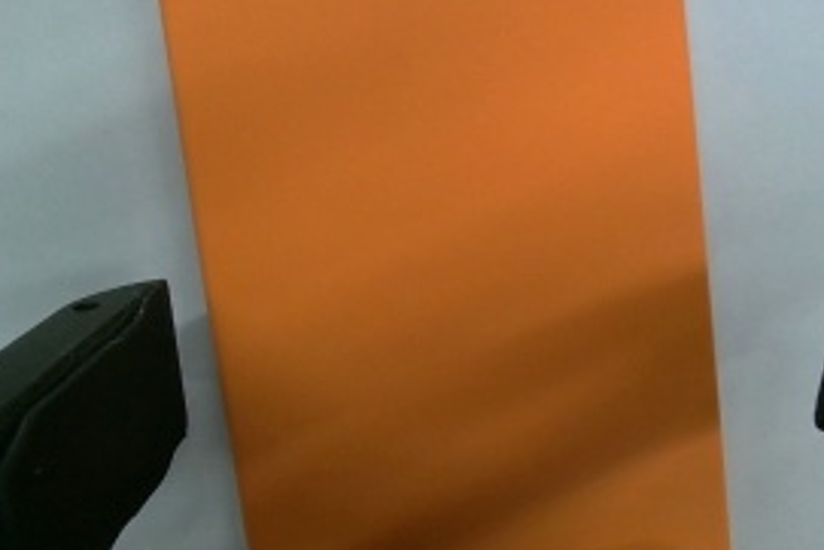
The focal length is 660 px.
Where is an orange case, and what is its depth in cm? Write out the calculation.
Pixel: (433, 86)
Endpoints: (214, 324), (705, 282)
Size in pixels = √((705 - 214)² + (324 - 282)²) = 493 px
Actual size ≈ 7.5 cm
Distance = focal length · actual size / size in pixels = 660 · 7.5 / 493 = 10.0 cm
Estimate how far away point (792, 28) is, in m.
0.11
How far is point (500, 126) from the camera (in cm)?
9.6
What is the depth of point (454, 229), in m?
0.10
